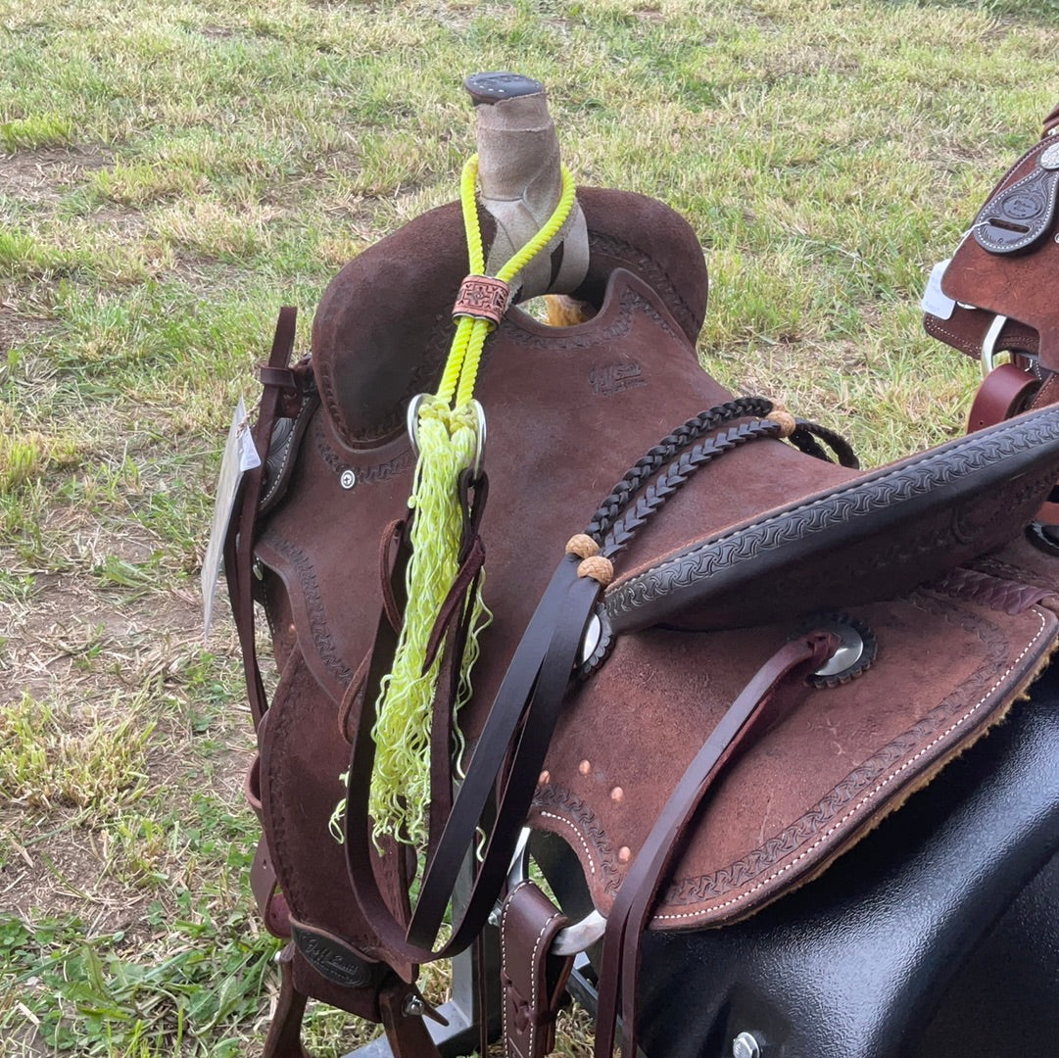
**Question:** How much distance separates the camera from the silver metal ring at x=573, y=931 in inches? Digits only.
**Answer:** 36.0

**Question:** How much distance separates the camera from the point at x=421, y=351 in inches? Digits only.
**Answer:** 44.6

**Question:** How much distance separates the camera from the white price tag at x=225, y=504 in inches? Digits only.
**Answer:** 47.8

**Question:** How much distance separates the camera from the yellow braided rope knot at x=437, y=541 in inches? Digits only.
**Answer:** 38.6

**Question:** How much distance separates the camera from the dark brown leather strap at x=247, y=521 in inches? Digits only.
**Answer:** 47.2

**Question:** How much distance separates the camera from the point at x=610, y=553 in inches? Digits only.
**Answer:** 37.8

**Question:** Work out how far the point at x=727, y=563 is from the camera's viewpoint. [inches] Digits only.
**Answer:** 32.7

